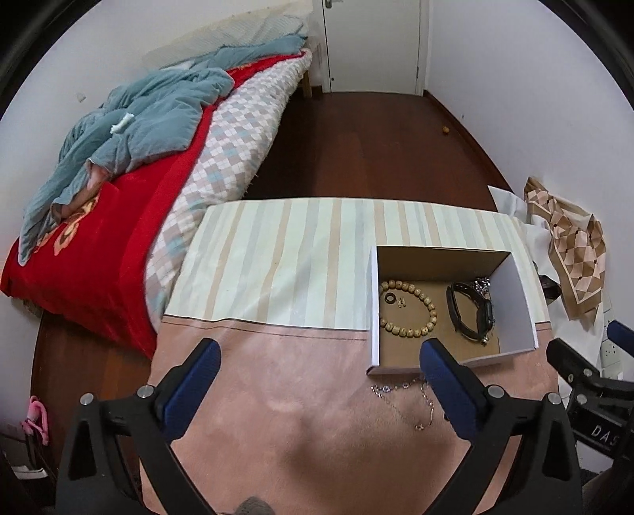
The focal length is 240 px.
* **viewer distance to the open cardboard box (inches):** 8.0
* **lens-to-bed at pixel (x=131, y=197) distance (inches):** 14.5
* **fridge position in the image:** not in view
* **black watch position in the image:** (x=475, y=312)
